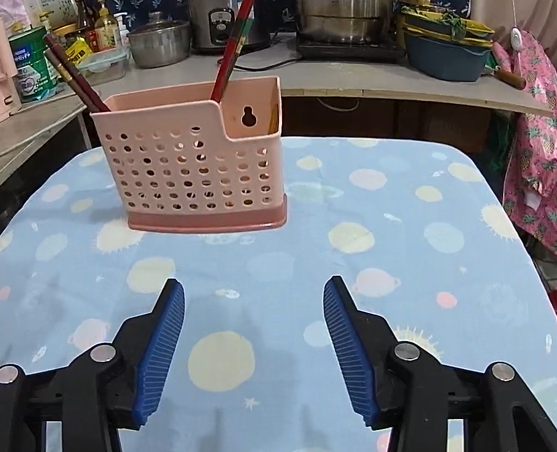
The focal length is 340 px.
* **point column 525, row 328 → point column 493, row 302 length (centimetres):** 4.2
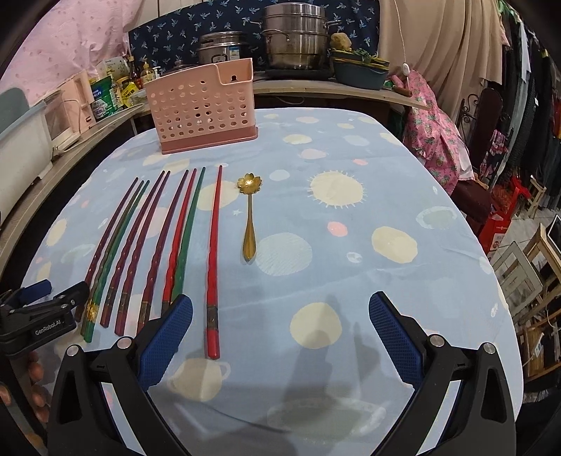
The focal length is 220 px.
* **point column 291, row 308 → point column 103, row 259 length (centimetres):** 20.9
